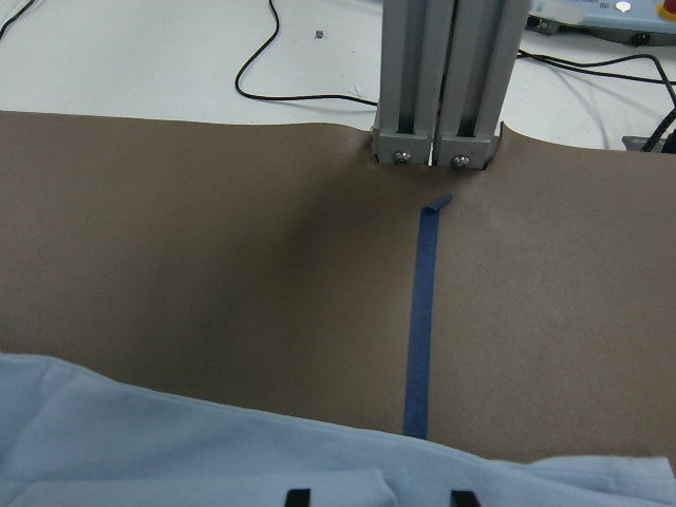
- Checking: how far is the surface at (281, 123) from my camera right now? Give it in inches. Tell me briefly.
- Measured from the camera, the surface at (281, 123) is 19.0in away.
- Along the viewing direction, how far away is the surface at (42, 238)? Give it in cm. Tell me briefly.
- Measured from the camera, the surface at (42, 238) is 27.5cm away.
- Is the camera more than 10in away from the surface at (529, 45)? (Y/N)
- Y.
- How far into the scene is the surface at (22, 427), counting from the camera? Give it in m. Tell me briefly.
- The camera is separated from the surface at (22, 427) by 0.211m.
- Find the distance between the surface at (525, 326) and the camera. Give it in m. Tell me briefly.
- The range from the camera to the surface at (525, 326) is 0.231m.
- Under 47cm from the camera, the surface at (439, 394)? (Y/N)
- Y.
